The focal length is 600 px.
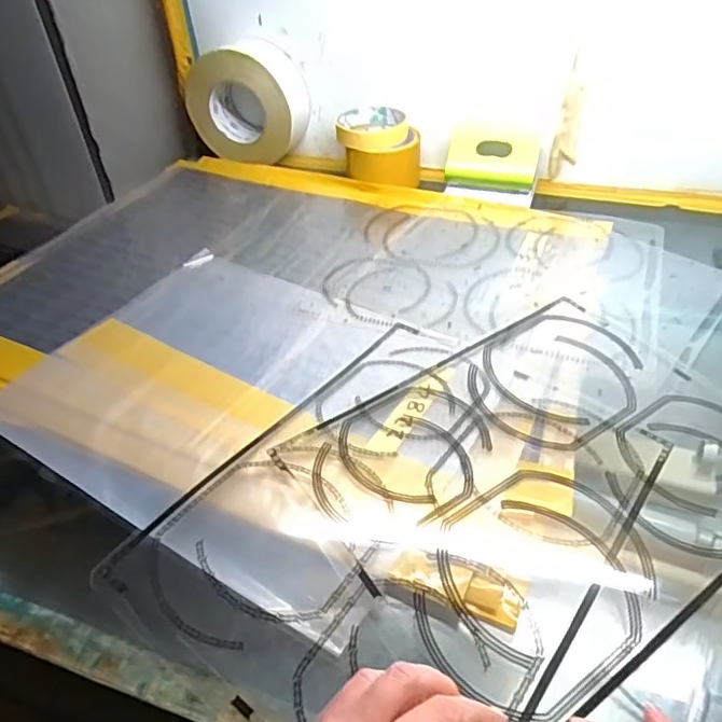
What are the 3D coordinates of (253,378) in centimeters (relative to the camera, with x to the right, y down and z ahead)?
(-8.3, 1.4, 46.6)

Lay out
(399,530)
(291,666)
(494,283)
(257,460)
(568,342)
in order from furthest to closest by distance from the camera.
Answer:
(494,283) > (568,342) > (257,460) > (399,530) > (291,666)

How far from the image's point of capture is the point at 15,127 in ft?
3.460

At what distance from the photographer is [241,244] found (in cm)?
63.6

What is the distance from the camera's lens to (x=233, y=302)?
21.73 inches

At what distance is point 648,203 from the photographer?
2.253 feet

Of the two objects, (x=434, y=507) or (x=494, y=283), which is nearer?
(x=434, y=507)

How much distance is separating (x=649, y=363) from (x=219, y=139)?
585 mm

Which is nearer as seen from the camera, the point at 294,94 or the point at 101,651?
the point at 101,651

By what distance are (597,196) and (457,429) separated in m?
0.433

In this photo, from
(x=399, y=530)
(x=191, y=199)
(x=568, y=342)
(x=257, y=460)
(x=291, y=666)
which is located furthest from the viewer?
(x=191, y=199)

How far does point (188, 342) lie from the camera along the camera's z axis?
0.502 metres

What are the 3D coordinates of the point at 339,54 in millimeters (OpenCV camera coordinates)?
(-25, -367, 721)

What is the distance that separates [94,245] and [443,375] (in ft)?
1.370

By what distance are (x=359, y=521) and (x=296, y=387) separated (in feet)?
0.431

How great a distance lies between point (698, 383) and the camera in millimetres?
446

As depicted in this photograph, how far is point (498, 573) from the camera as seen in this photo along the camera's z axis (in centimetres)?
33.6

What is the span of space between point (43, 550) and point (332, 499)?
37.6 centimetres

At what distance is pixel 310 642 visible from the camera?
315 millimetres

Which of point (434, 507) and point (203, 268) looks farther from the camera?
point (203, 268)

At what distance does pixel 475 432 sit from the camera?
41.1 centimetres

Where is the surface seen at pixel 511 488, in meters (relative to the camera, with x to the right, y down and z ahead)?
(0.094, 0.079, 0.375)

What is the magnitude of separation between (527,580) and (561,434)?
113 mm
